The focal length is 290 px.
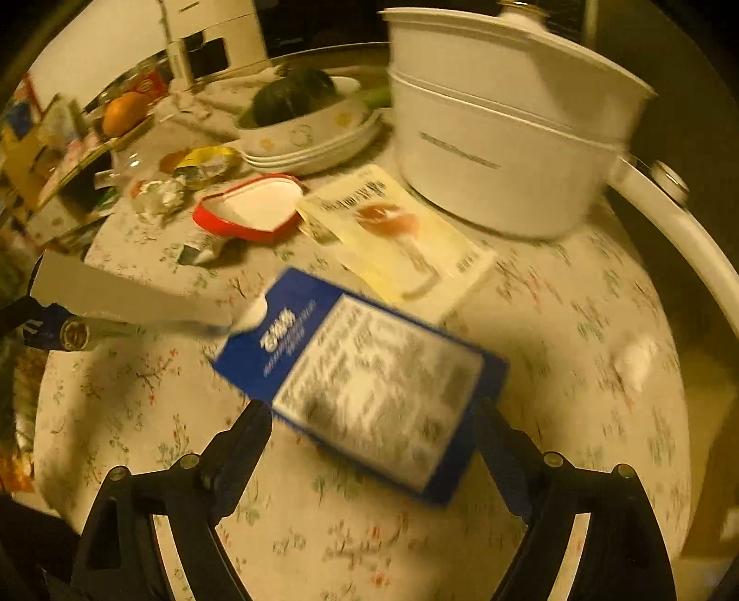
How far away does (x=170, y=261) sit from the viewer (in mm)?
254

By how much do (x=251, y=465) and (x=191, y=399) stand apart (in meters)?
0.13

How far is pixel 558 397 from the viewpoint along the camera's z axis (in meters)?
0.15

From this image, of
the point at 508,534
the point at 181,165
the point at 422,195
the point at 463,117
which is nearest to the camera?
the point at 508,534

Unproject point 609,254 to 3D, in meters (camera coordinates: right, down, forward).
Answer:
(0.243, -0.053, 0.213)

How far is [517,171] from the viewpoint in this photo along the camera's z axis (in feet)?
0.54

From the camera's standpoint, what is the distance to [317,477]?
0.14 m

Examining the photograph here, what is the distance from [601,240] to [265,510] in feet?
1.24

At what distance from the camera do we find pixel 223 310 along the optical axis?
0.702 feet

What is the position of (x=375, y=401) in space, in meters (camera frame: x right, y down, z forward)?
(0.003, 0.052, 0.143)

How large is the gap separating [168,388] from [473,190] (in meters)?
0.29

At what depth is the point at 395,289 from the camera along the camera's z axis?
0.683 feet

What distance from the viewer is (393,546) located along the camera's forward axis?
11.8cm

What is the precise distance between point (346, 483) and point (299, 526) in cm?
4.3

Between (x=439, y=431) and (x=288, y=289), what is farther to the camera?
(x=288, y=289)

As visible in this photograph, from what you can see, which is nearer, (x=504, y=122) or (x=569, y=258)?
(x=504, y=122)

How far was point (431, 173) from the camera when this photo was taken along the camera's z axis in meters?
0.21
